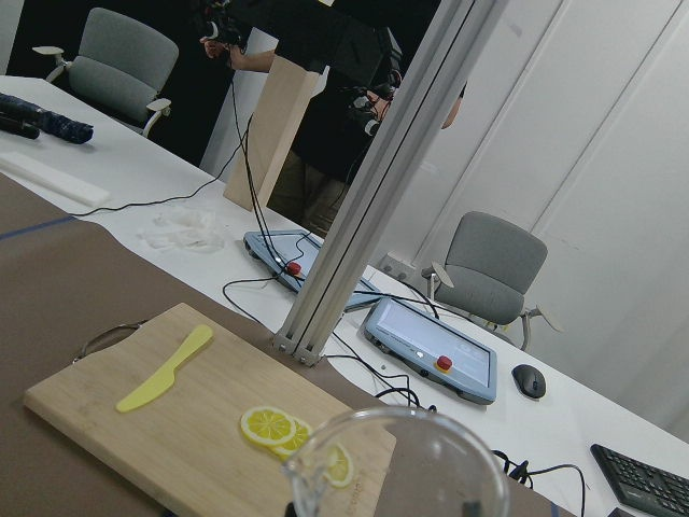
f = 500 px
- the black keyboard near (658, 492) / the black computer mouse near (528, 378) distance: 32 cm
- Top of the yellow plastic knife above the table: 4 cm
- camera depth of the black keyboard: 97 cm
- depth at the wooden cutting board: 47 cm
